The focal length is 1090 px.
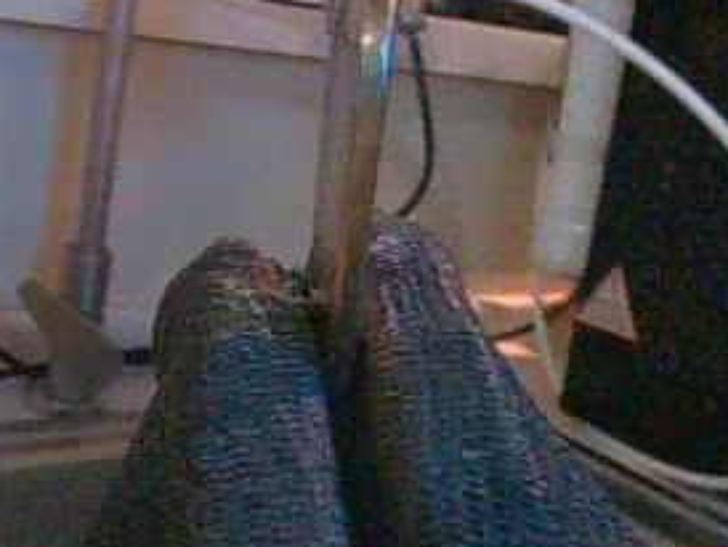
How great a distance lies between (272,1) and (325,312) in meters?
0.546

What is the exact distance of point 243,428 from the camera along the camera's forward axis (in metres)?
0.069

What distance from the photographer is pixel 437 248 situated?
9.1 centimetres

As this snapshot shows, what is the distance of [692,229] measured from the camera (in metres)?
0.617

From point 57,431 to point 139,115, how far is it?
7.14 inches

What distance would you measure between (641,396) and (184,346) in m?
0.599

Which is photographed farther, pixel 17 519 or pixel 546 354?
pixel 546 354

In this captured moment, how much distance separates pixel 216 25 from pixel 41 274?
0.561 ft

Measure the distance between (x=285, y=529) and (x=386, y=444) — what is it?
0.010 m

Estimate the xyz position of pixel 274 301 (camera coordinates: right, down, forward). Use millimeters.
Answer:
(-7, 2, 84)

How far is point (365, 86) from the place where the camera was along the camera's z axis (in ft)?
0.283

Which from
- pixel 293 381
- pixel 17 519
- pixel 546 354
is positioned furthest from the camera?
pixel 546 354

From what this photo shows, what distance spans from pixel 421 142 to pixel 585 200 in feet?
0.386

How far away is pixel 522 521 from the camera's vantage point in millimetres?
64

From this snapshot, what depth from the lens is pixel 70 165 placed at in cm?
57.1

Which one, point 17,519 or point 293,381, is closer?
point 293,381

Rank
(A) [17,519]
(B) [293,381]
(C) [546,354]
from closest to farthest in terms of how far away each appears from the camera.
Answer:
(B) [293,381] → (A) [17,519] → (C) [546,354]

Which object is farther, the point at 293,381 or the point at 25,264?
the point at 25,264

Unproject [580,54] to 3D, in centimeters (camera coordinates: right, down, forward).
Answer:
(13.0, -13.3, 66.4)

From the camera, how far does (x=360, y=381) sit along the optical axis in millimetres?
78

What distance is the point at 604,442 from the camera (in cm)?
67.0

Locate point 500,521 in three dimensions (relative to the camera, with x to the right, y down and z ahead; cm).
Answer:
(0.8, 1.4, 6.4)

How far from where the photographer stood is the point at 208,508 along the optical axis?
2.50 inches
